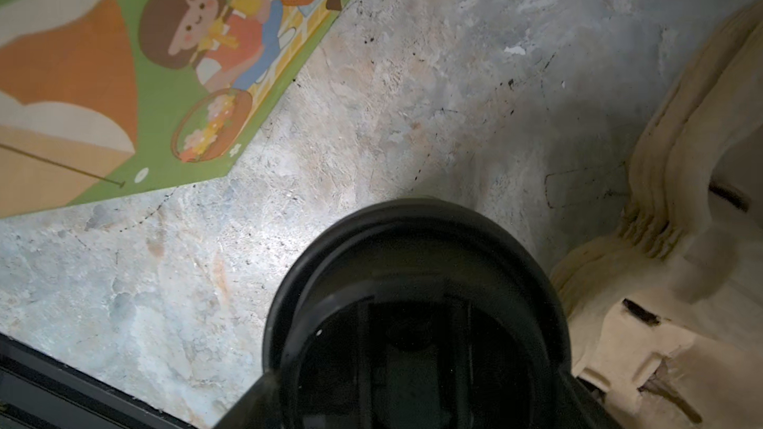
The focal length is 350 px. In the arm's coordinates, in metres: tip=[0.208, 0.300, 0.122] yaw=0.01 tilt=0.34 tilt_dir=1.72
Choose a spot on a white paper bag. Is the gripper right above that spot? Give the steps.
White paper bag: at (32, 44)
Going straight down, the gripper lands at: (409, 393)
Error right in the image ≈ -0.082 m
Error up in the image ≈ 0.082 m
Image right, in the arm's axes = (cos(yaw), sin(yaw)) = (cos(0.01), sin(0.01)) = (1.000, 0.010)
Image up, in the arm's axes = (-sin(yaw), cos(yaw)) = (-0.010, 1.000)
Move = error right · image right + error up · image up = -0.082 · (1.000, 0.010) + 0.082 · (-0.010, 1.000) = (-0.083, 0.081) m
Goal = tip + move = (0.208, 0.300) + (-0.083, 0.081) = (0.125, 0.381) m
Distance to move = √((-0.083)² + 0.081²) = 0.116 m
Lined up (within 0.02 m)? 0.116 ≥ 0.02, so no
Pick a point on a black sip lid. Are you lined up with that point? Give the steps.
Black sip lid: at (414, 349)
Going straight down, the gripper lands at: (409, 393)
Error right in the image ≈ 0.002 m
Error up in the image ≈ 0.017 m
Image right, in the arm's axes = (cos(yaw), sin(yaw)) = (cos(0.01), sin(0.01)) = (1.000, 0.010)
Image up, in the arm's axes = (-sin(yaw), cos(yaw)) = (-0.010, 1.000)
Move = error right · image right + error up · image up = 0.002 · (1.000, 0.010) + 0.017 · (-0.010, 1.000) = (0.002, 0.017) m
Goal = tip + move = (0.208, 0.300) + (0.002, 0.017) = (0.210, 0.317) m
Distance to move = √(0.002² + 0.017²) = 0.017 m
Lined up (within 0.02 m)? 0.017 < 0.02, so yes
